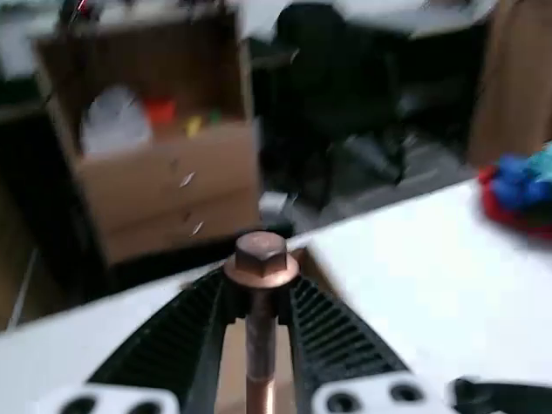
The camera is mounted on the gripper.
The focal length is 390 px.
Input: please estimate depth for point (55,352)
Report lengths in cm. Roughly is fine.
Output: It's roughly 43 cm from the lens.
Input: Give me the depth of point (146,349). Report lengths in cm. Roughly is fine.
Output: About 9 cm.
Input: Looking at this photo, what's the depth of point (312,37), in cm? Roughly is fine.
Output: 186 cm or so.
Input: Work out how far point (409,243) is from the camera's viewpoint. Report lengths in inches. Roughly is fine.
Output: That's 20 in.
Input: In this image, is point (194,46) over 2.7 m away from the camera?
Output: Nope.
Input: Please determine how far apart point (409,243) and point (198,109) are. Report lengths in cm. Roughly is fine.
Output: They're about 105 cm apart.
